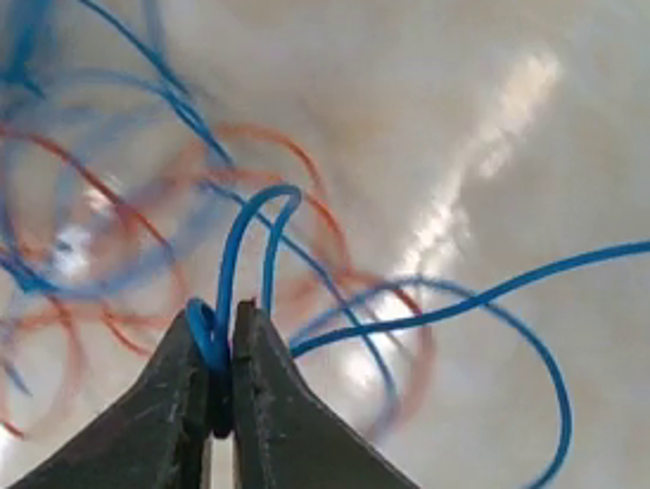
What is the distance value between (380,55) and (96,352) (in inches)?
5.25

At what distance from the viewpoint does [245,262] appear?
280 millimetres

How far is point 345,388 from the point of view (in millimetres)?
276

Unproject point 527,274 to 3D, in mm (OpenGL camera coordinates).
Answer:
(54, -8, -255)

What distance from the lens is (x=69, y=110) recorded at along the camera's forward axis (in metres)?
0.292

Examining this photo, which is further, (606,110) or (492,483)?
(492,483)

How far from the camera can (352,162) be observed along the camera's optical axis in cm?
26.6

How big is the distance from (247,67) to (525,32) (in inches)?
3.12

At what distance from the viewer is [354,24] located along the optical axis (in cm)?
25.9

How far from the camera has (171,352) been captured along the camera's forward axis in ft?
0.394

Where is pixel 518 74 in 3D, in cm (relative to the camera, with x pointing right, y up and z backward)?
(5.0, 4.5, -24.8)

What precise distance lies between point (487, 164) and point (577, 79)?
0.032 m

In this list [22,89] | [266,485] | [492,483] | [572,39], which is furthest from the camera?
[22,89]

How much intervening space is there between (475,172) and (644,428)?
80mm

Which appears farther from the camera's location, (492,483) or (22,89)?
(22,89)

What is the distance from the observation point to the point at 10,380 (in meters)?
0.315

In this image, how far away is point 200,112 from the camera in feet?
0.912

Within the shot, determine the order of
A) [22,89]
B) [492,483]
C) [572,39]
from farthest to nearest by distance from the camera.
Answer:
[22,89] > [492,483] > [572,39]

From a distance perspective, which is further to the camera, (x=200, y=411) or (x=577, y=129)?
(x=577, y=129)

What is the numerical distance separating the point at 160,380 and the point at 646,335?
0.172 m

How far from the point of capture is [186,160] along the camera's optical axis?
11.09 inches

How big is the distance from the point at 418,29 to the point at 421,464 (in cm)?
12.3

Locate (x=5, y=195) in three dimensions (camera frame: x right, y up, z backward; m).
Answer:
(-0.107, 0.016, -0.305)
